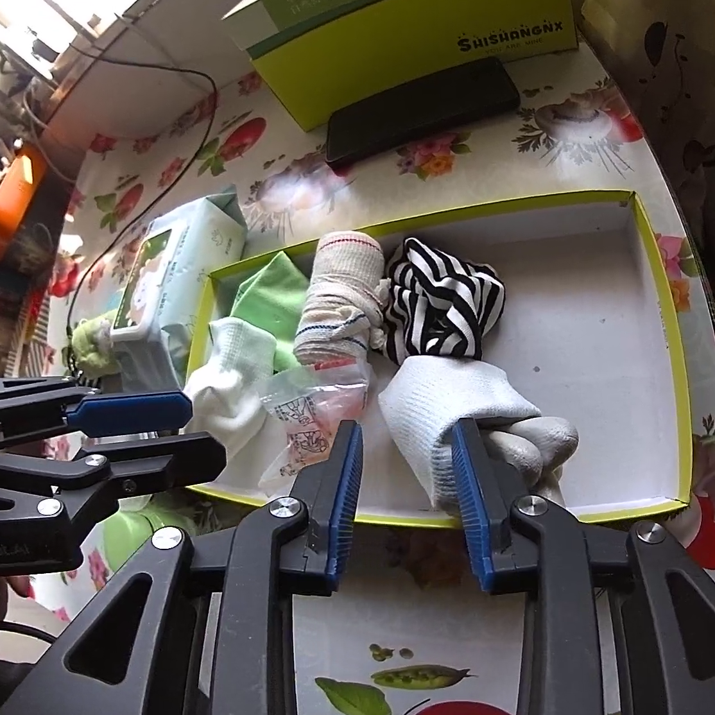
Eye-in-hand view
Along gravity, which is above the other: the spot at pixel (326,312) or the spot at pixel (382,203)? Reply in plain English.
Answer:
It's the spot at pixel (326,312).
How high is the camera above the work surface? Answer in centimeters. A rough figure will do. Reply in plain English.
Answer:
It's 20 centimeters up.
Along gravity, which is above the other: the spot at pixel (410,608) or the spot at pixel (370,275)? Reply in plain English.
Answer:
It's the spot at pixel (370,275).
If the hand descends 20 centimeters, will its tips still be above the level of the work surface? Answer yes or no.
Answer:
No
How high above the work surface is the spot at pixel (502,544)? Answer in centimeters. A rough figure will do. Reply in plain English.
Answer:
Its height is 12 centimeters.
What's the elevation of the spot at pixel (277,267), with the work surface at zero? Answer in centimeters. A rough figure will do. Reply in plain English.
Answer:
Its height is 3 centimeters.
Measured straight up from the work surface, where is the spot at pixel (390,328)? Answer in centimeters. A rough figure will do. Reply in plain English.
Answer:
Its height is 3 centimeters.
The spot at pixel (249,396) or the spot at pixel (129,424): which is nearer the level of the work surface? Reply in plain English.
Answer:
The spot at pixel (249,396) is lower.
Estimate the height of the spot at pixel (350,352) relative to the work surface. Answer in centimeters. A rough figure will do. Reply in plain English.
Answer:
Its height is 4 centimeters.
